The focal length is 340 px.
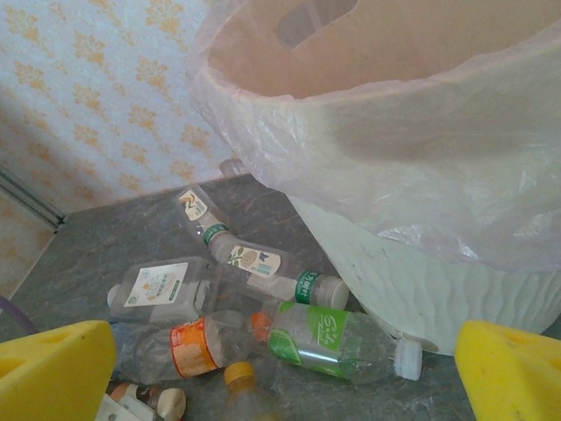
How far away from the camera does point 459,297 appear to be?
21.8 cm

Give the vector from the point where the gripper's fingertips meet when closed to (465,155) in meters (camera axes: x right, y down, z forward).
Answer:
(0.061, -0.053, 0.022)

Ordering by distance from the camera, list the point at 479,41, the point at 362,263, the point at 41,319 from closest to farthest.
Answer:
the point at 362,263 < the point at 479,41 < the point at 41,319

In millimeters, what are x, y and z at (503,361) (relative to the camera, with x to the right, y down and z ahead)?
(48, 34, 75)

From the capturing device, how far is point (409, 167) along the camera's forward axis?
0.411ft

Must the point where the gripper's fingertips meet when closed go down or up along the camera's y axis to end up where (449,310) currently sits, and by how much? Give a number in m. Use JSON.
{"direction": "down", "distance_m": 0.036}

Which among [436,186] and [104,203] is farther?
[104,203]

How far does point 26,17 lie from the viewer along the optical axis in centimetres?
48.8

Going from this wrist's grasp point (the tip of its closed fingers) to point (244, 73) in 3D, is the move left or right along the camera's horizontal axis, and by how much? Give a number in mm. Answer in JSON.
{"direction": "left", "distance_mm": 29}

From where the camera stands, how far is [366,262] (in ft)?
0.73

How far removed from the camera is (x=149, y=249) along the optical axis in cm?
60.2

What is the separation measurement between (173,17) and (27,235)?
66.3 cm

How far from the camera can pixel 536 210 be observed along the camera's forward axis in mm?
125

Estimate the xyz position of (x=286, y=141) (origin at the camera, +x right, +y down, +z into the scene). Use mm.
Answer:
(1, -27, 140)

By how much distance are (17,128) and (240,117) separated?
0.72 metres

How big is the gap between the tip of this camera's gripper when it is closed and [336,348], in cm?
23.6

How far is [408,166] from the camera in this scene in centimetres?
12.5

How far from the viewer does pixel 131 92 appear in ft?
1.82

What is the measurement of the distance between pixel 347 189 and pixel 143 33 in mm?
465

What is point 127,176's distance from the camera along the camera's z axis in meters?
0.71

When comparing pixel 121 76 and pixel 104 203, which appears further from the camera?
pixel 104 203

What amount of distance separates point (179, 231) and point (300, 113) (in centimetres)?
52.0

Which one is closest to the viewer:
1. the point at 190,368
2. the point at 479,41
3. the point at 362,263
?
the point at 362,263

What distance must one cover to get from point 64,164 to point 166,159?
24.7cm

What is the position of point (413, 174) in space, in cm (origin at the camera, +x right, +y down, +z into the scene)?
(4.8, -1.2, 12.8)

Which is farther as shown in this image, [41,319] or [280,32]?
[41,319]

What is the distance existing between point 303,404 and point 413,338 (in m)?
0.13
